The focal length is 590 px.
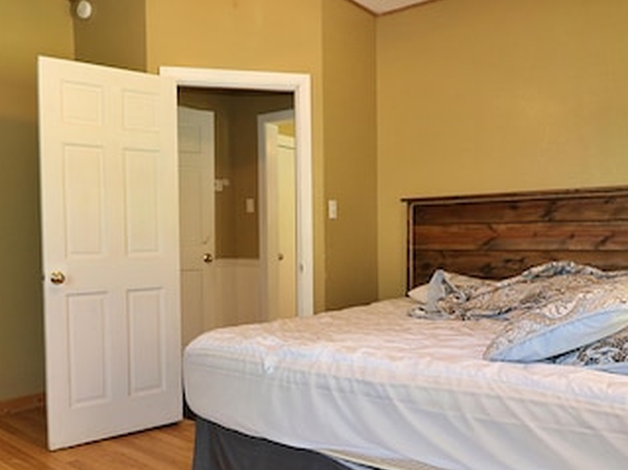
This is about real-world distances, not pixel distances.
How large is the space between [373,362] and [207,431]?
2.80ft

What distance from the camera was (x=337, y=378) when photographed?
6.03ft

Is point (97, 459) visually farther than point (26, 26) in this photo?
No

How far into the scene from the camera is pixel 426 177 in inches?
155

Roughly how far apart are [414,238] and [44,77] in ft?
7.79

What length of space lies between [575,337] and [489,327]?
0.85 m

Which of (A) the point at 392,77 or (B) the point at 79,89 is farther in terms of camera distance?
(A) the point at 392,77

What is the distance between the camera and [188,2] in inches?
136

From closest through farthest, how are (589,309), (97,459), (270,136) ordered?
(589,309) → (97,459) → (270,136)

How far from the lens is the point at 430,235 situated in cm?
384

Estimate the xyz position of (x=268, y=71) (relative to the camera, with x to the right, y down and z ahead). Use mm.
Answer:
(-279, -974, 3582)

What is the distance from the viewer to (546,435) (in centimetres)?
147

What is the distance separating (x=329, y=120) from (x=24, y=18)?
1999 millimetres

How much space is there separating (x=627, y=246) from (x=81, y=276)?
2848 mm

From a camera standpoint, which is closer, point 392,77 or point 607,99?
point 607,99

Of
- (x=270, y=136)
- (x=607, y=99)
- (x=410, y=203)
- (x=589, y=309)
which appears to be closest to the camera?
(x=589, y=309)

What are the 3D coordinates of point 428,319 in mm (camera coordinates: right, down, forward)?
(524, 396, 2752)

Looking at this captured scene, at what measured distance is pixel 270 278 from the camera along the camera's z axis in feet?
15.9

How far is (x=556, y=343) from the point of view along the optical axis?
165 cm

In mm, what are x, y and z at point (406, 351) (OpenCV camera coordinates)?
(293, 374, 1895)

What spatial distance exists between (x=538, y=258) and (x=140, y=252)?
7.37 ft

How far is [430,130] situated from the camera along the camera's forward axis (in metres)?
3.93

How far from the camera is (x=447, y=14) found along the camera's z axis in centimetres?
386
